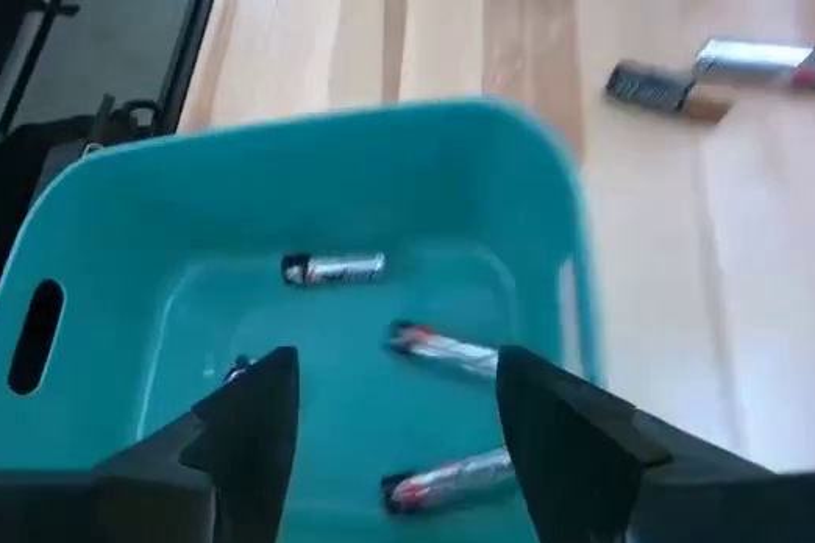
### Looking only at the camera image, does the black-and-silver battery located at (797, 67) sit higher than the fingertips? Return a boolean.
True

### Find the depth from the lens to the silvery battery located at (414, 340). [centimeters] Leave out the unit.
21.1

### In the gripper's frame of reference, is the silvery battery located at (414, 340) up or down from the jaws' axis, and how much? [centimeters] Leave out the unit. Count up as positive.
-4.1

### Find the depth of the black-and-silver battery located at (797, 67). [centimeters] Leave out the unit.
20.1

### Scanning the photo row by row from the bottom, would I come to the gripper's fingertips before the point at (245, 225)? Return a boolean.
True

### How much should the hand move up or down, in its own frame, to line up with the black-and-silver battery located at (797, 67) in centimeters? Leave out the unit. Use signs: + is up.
6.6

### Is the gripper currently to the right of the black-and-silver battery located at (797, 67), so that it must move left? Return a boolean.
False

